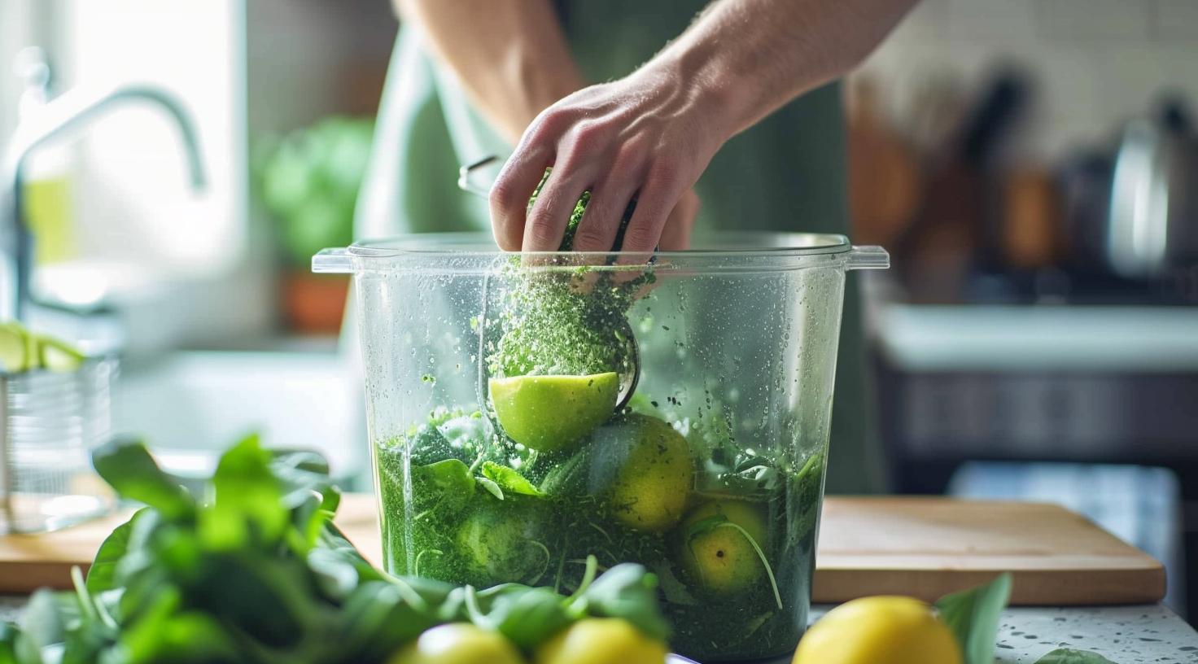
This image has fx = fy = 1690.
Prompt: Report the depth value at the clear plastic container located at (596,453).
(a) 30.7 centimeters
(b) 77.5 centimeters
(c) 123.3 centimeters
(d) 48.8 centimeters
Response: (b) 77.5 centimeters

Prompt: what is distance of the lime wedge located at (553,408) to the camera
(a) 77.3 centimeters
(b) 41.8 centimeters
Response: (a) 77.3 centimeters

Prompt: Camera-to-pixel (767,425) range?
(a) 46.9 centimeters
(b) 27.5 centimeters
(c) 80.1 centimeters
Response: (c) 80.1 centimeters

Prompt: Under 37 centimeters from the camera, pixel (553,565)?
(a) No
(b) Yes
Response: (a) No

